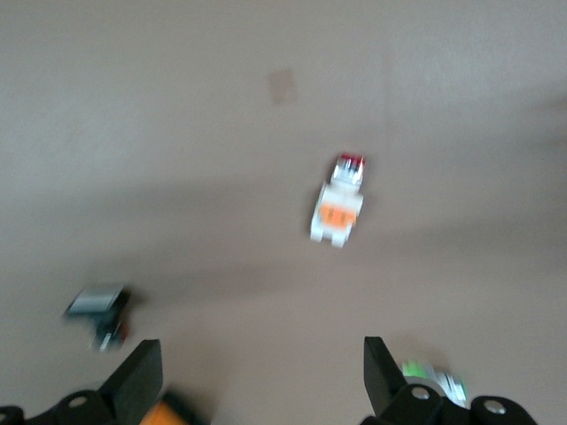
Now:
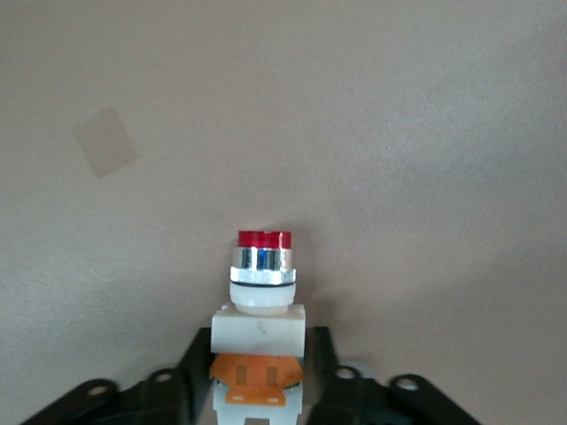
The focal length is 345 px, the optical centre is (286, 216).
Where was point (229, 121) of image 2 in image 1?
[347, 93]
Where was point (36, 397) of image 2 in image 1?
[223, 202]
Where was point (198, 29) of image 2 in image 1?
[345, 37]
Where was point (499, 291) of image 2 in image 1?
[444, 207]
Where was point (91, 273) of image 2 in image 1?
[261, 151]
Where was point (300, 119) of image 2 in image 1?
[382, 101]
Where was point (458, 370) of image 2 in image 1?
[414, 236]
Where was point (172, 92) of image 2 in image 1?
[323, 68]
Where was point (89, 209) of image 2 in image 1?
[266, 119]
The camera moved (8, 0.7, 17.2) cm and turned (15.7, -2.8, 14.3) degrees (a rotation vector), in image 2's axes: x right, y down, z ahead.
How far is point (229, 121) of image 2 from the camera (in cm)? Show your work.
Same point in image 1: (347, 93)
Lens distortion: small
With the camera's turn undone = (347, 93) rotated by (-15.7, 2.8, -14.3) degrees = (341, 178)
Parallax in x = 341 - 229 = 112 px
Pixels from centre = 341 - 286 = 55 px
Depth = (focal length * move right - pixels from centre * move ahead) / parallax = (345 * 8 - 55 * 17.2) / 112 = (2760 - 946) / 112 = 1814 / 112 = 16.2 cm
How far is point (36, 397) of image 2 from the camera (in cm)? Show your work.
Same point in image 1: (223, 202)
Lens distortion: small
With the camera's turn undone = (223, 202) rotated by (-15.7, 2.8, -14.3) degrees = (249, 311)
Parallax in x = 249 - 36 = 213 px
Pixels from centre = 249 - 286 = -37 px
Depth = (focal length * move right - pixels from centre * move ahead) / parallax = (345 * 8 - (-37) * 17.2) / 213 = (2760 - (-636.4)) / 213 = 3396.4 / 213 = 15.9 cm
